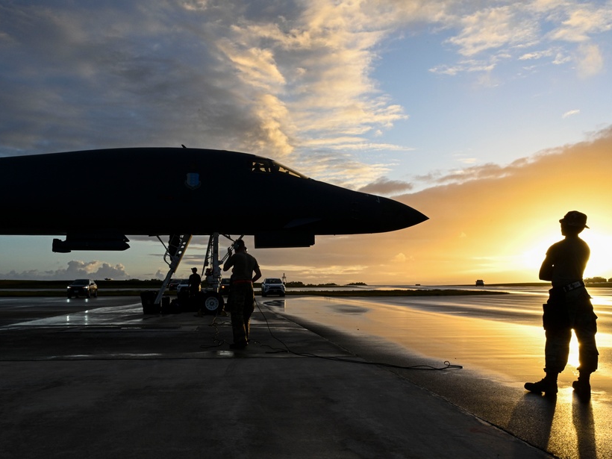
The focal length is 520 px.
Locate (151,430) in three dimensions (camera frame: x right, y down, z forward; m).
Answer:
(-1.34, 1.75, 4.49)

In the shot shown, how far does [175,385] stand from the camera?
21.0 feet

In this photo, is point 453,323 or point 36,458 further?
point 453,323

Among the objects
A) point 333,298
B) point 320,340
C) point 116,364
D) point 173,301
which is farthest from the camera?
point 333,298

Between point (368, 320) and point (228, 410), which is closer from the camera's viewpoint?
point (228, 410)

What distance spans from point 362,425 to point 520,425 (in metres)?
1.49

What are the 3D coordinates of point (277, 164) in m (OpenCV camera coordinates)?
(-0.83, -1.86, 14.87)

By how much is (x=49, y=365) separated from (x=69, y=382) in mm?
1619

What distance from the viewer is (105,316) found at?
19.3m

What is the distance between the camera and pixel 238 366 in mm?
7877

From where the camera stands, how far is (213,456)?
12.6 ft

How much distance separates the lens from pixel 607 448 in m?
4.17

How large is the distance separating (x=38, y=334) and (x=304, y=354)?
23.9 ft

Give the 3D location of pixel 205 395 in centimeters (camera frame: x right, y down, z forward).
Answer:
(-114, 188, 586)

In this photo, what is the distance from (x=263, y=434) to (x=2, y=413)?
2637 mm

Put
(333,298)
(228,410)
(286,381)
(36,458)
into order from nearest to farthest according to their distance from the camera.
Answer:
(36,458) < (228,410) < (286,381) < (333,298)

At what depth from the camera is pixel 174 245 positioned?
1729cm

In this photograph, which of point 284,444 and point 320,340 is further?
point 320,340

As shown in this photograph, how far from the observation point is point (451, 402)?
571 centimetres

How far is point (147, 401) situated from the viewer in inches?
219

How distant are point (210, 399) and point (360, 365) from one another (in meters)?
3.04

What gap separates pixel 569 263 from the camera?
6.77 m

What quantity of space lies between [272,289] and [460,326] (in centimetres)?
2746
